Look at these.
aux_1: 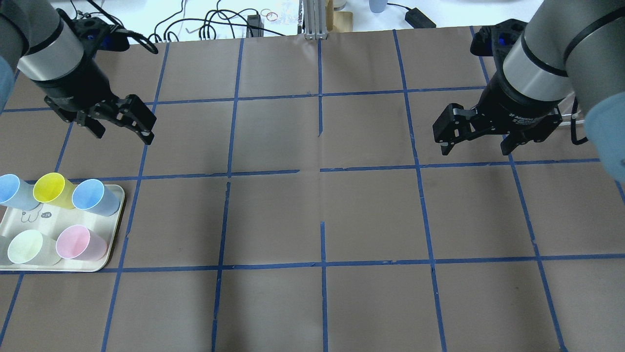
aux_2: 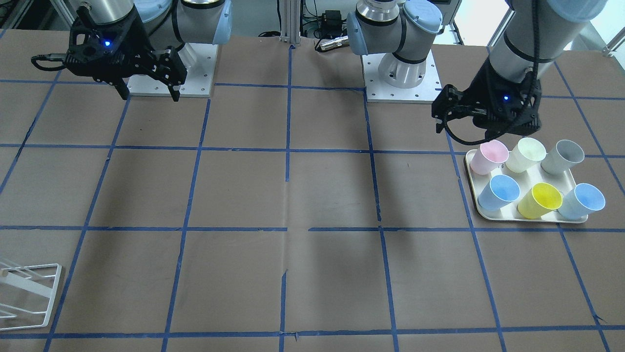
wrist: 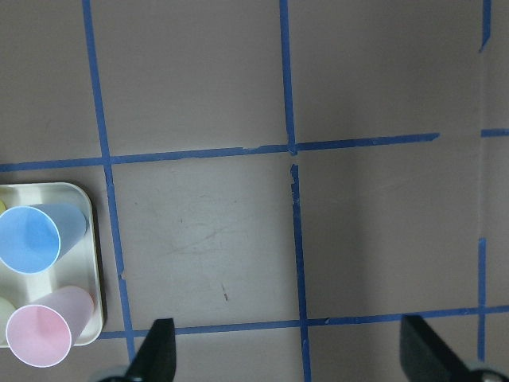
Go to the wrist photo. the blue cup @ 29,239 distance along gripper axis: 0.282 m
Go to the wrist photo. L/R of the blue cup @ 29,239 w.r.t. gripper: left
